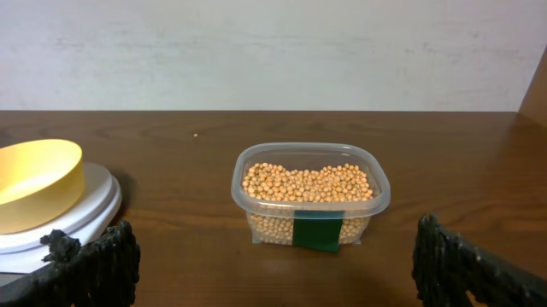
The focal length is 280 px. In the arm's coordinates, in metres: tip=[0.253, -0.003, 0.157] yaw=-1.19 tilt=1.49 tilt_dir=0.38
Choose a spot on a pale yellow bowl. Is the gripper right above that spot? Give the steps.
Pale yellow bowl: at (35, 177)
Going straight down, the gripper lands: below the image
Offset right in the image ≈ -0.280 m
Offset up in the image ≈ 0.199 m
Image right, in the arm's axes = (cos(yaw), sin(yaw)) = (cos(-1.19), sin(-1.19)) = (0.372, -0.928)
Image up, in the arm's axes = (-sin(yaw), cos(yaw)) = (0.928, 0.372)
Move = offset right × image right + offset up × image up = -0.280 × (0.372, -0.928) + 0.199 × (0.928, 0.372) = (0.081, 0.334) m
Target = tip + move = (0.253, -0.003) + (0.081, 0.334) = (0.334, 0.331) m
Length of the move = √(0.081² + 0.334²) = 0.344 m
Lined up (within 0.02 m)? 0.344 ≥ 0.02, so no
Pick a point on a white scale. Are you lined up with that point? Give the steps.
White scale: at (85, 209)
Going straight down, the gripper lands: below the image
Offset right in the image ≈ -0.197 m
Offset up in the image ≈ 0.155 m
Image right, in the arm's axes = (cos(yaw), sin(yaw)) = (cos(-1.19), sin(-1.19)) = (0.372, -0.928)
Image up, in the arm's axes = (-sin(yaw), cos(yaw)) = (0.928, 0.372)
Move = offset right × image right + offset up × image up = -0.197 × (0.372, -0.928) + 0.155 × (0.928, 0.372) = (0.071, 0.240) m
Target = tip + move = (0.253, -0.003) + (0.071, 0.240) = (0.324, 0.237) m
Length of the move = √(0.071² + 0.240²) = 0.250 m
Lined up (within 0.02 m)? 0.250 ≥ 0.02, so no
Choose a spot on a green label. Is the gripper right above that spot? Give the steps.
Green label: at (316, 232)
Going straight down, the gripper lands: below the image
Offset right in the image ≈ 0.042 m
Offset up in the image ≈ 0.137 m
Image right, in the arm's axes = (cos(yaw), sin(yaw)) = (cos(-1.19), sin(-1.19)) = (0.372, -0.928)
Image up, in the arm's axes = (-sin(yaw), cos(yaw)) = (0.928, 0.372)
Move = offset right × image right + offset up × image up = 0.042 × (0.372, -0.928) + 0.137 × (0.928, 0.372) = (0.143, 0.012) m
Target = tip + move = (0.253, -0.003) + (0.143, 0.012) = (0.396, 0.009) m
Length of the move = √(0.143² + 0.012²) = 0.144 m
Lined up (within 0.02 m)? 0.144 ≥ 0.02, so no
